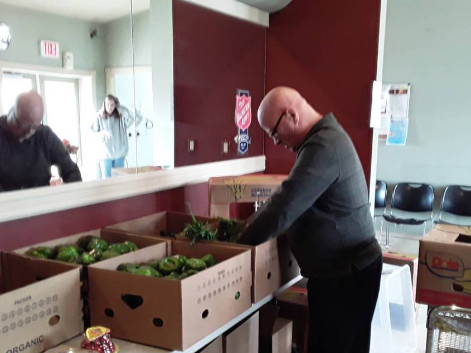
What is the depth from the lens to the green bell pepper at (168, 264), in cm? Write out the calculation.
Edges: (157, 265), (180, 265)
True size across the line of sight ≈ 8.5 cm
Size in pixels = 180 - 157 = 23 px
Focal length ≈ 500 px
Distance = focal length · true size / size in pixels = 500 · 8.5 / 23 = 184.8 cm
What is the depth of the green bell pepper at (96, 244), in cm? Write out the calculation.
Edges: (86, 245), (108, 244)
True size across the line of sight ≈ 9.1 cm
Size in pixels = √((108 - 86)² + (245 - 244)²) = 22 px
Distance = focal length · true size / size in pixels = 500 · 9.1 / 22 = 206.8 cm
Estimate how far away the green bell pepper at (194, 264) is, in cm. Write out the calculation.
Edges: (185, 263), (206, 265)
True size across the line of sight ≈ 8.2 cm
Size in pixels = √((206 - 185)² + (265 - 263)²) = 21 px
Distance = focal length · true size / size in pixels = 500 · 8.2 / 21 = 195.2 cm
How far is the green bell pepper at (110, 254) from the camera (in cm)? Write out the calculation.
Edges: (101, 257), (119, 253)
True size across the line of sight ≈ 7.2 cm
Size in pixels = √((119 - 101)² + (257 - 253)²) = 18 px
Distance = focal length · true size / size in pixels = 500 · 7.2 / 18 = 200.0 cm
